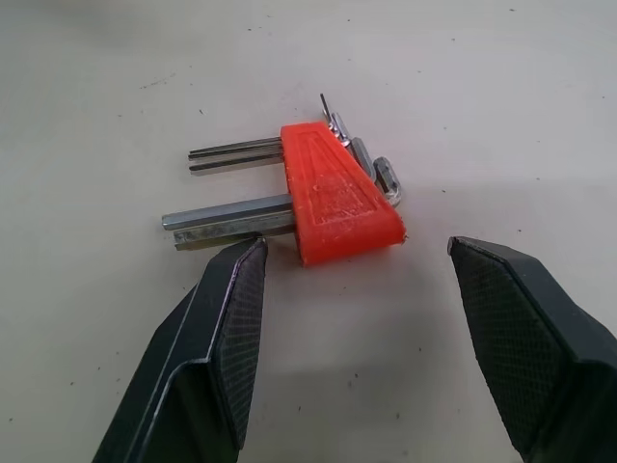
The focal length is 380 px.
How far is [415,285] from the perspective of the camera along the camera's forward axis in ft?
0.347

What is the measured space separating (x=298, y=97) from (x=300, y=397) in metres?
0.101

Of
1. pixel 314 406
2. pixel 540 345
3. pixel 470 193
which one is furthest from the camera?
pixel 470 193

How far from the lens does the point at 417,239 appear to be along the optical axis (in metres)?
0.112

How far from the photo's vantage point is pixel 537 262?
7.3cm

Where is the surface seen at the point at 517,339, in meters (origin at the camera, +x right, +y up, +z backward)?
(0.039, -0.020, -0.069)

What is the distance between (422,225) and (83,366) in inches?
3.88

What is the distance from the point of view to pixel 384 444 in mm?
84

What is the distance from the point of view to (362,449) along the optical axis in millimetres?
84

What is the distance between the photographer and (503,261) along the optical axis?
0.076 meters

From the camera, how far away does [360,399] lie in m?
0.089

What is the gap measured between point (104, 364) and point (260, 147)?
0.250ft

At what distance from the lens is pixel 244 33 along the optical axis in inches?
6.12

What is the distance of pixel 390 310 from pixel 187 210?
0.064m

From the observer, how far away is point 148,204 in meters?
0.114

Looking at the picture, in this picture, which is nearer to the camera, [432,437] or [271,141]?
[432,437]

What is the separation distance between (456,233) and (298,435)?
0.231ft

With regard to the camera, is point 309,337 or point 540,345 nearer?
point 540,345

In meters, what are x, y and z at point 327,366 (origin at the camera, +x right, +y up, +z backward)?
(0.006, -0.033, -0.093)

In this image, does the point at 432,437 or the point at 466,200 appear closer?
the point at 432,437

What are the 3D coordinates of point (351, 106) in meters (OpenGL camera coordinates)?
(0.017, 0.045, -0.137)

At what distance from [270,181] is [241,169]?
0.42 inches

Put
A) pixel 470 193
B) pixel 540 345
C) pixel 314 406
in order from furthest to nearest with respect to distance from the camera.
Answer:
1. pixel 470 193
2. pixel 314 406
3. pixel 540 345
